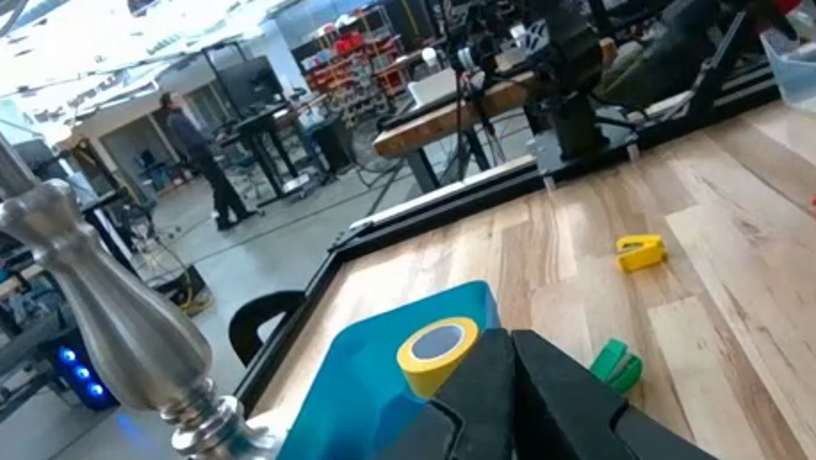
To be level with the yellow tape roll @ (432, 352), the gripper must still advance 264 millimeters.
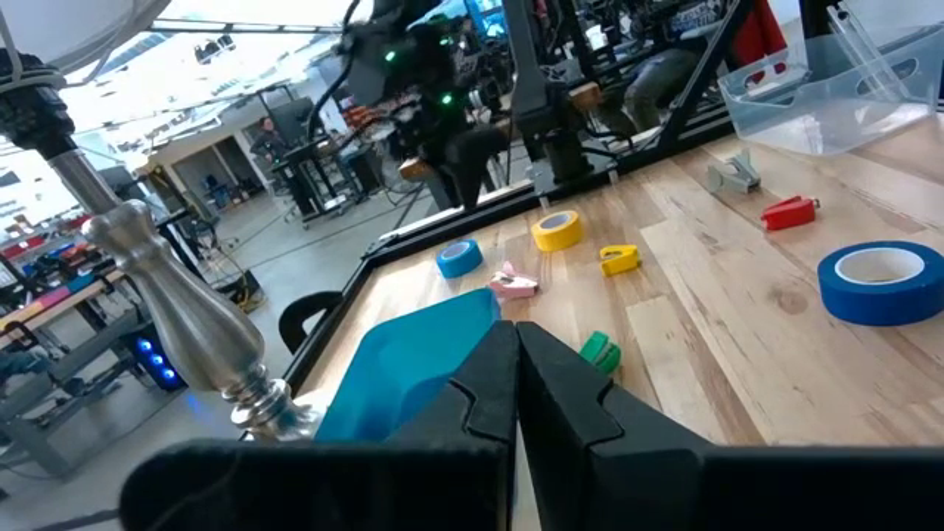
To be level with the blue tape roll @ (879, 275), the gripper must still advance 192 millimeters.
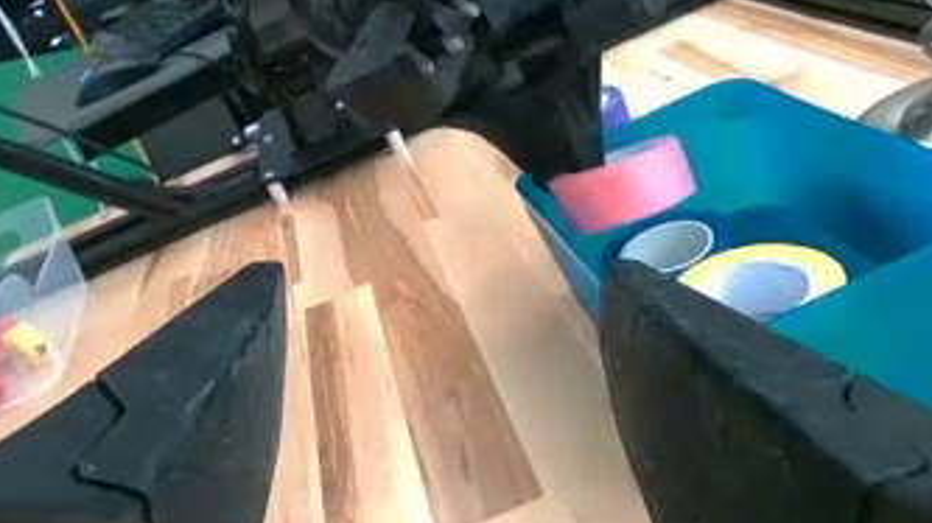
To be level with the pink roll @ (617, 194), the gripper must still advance 269 millimeters.
